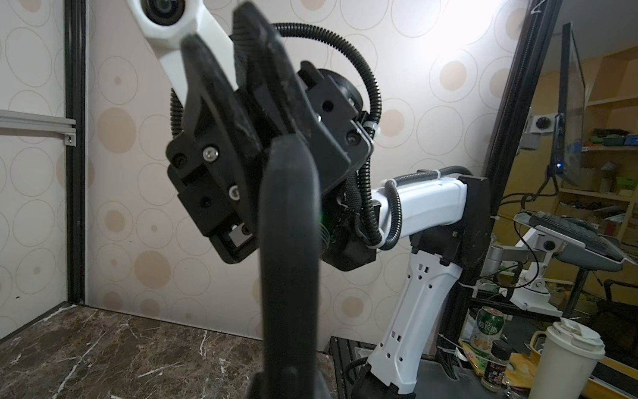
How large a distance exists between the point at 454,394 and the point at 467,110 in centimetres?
60.5

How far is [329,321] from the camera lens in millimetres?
785

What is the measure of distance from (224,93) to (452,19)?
2.504 feet

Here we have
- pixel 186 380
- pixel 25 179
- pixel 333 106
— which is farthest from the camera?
pixel 25 179

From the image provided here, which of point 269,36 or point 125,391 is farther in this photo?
point 125,391

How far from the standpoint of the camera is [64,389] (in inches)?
17.48

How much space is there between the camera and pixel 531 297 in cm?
123.5

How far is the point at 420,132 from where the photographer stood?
0.725 meters

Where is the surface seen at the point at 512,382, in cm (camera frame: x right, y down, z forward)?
(47.5, 42.6, 75.1)

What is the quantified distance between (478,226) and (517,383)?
1.929 feet

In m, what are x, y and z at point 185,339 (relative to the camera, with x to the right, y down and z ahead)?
(-0.318, 0.311, 0.637)

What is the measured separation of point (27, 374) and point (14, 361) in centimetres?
4.9

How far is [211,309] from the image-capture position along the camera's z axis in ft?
2.500

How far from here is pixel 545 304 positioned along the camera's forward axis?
1.234m

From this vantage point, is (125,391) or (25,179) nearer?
(125,391)

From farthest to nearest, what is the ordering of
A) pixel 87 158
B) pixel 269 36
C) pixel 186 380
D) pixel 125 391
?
pixel 87 158 > pixel 186 380 > pixel 125 391 > pixel 269 36

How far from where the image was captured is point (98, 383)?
47.3 cm

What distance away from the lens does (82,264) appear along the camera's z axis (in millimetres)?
714

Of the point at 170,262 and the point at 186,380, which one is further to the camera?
the point at 170,262

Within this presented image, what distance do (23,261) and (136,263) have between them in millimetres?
237

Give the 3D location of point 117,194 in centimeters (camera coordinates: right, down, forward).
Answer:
(-53.3, -1.3, 71.0)

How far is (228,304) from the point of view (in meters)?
0.762

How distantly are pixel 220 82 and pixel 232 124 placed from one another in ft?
0.038
